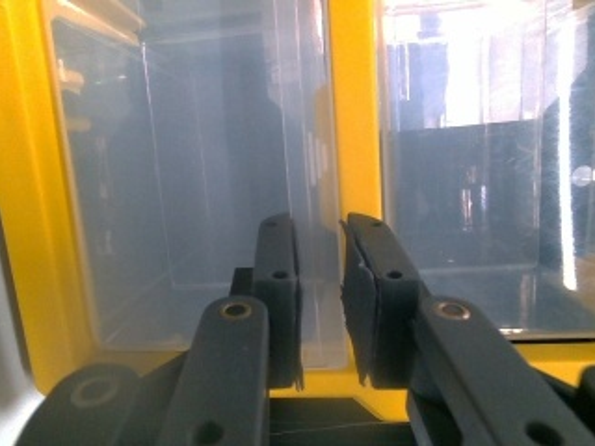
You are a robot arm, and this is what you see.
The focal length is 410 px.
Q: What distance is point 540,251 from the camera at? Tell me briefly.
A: About 18.2 cm.
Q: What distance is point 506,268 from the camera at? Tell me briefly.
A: About 18.5 cm.
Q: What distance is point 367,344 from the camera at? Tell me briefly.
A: About 7.8 cm.
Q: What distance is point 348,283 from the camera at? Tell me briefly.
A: About 8.8 cm.
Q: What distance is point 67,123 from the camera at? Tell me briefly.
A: About 9.6 cm.
